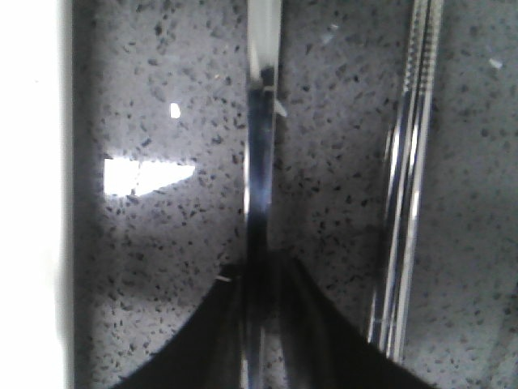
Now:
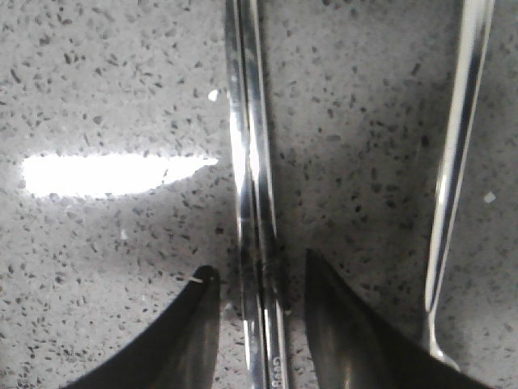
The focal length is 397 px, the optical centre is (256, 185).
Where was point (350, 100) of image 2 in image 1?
[489, 218]
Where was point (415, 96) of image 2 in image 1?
out of view
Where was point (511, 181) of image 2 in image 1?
out of view
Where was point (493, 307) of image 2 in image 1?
out of view
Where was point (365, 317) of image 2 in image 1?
on the gripper
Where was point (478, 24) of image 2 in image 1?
out of view
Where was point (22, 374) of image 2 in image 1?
out of view
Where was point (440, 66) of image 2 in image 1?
out of view
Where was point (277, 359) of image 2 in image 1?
out of view
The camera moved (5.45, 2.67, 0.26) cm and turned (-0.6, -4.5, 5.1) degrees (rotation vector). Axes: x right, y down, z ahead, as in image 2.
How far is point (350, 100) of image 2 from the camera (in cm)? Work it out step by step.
Same point in image 1: (489, 218)
Lens distortion: small
With the camera's turn undone = (489, 218) rotated by (0.6, 4.5, -5.1) degrees = (535, 192)
Parallax in x = 535 - 350 = 185 px
Pixels from centre = 535 - 256 = 279 px
Depth = (focal length * move right - pixels from centre * move ahead) / parallax = (397 * 5.45 - 279 * 0.26) / 185 = (2163.65 - 72.54) / 185 = 2091.11 / 185 = 11.3 cm
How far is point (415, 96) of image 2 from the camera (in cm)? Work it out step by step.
Same point in image 1: out of view, so can't triangulate
Depth ≈ 11.5 cm
